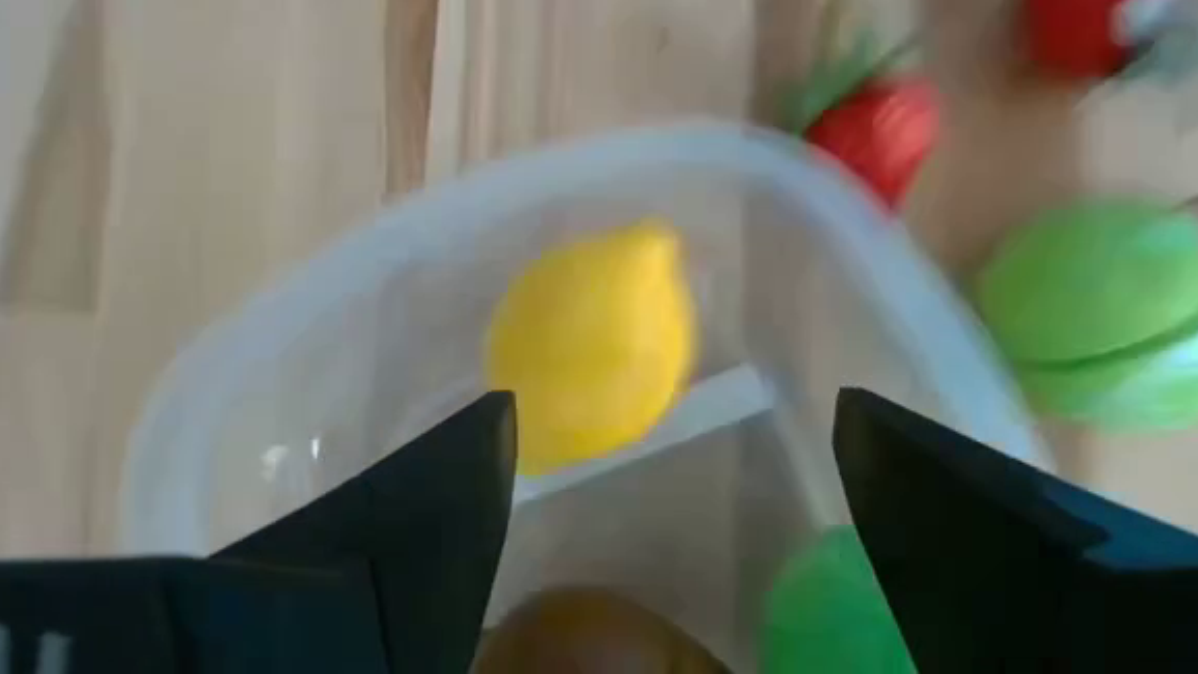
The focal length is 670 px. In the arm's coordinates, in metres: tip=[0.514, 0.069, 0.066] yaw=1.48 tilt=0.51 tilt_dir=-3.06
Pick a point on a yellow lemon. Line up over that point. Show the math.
Yellow lemon: pixel (591, 343)
Going straight down, the gripper lands at: (684, 412)
Gap right in the picture: about -0.017 m
Gap up in the picture: about 0.013 m
Picture right, in the arm's axes = (cos(yaw), sin(yaw)) = (cos(1.48), sin(1.48)) = (0.091, 0.996)
Picture up, in the arm's axes = (-sin(yaw), cos(yaw)) = (-0.996, 0.091)
Move = gap right * picture right + gap up * picture up = -0.017 * (0.091, 0.996) + 0.013 * (-0.996, 0.091) = (-0.014, -0.016) m
New position = tip + move = (0.514, 0.069) + (-0.014, -0.016) = (0.500, 0.053) m
Distance to move = sqrt((-0.014)^2 + (-0.016)^2) = 0.021 m
Lined up already (within 0.02 m)? 0.021 >= 0.02, so no
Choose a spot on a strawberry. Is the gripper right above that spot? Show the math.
Strawberry: pixel (879, 125)
Going straight down, the gripper lands at: (684, 412)
Gap right in the picture: about 0.044 m
Gap up in the picture: about 0.064 m
Picture right, in the arm's axes = (cos(yaw), sin(yaw)) = (cos(1.48), sin(1.48)) = (0.091, 0.996)
Picture up, in the arm's axes = (-sin(yaw), cos(yaw)) = (-0.996, 0.091)
Move = gap right * picture right + gap up * picture up = 0.044 * (0.091, 0.996) + 0.064 * (-0.996, 0.091) = (-0.060, 0.050) m
New position = tip + move = (0.514, 0.069) + (-0.060, 0.050) = (0.454, 0.119) m
Distance to move = sqrt((-0.060)^2 + 0.050^2) = 0.078 m
Lined up (within 0.02 m)? 0.078 >= 0.02, so no
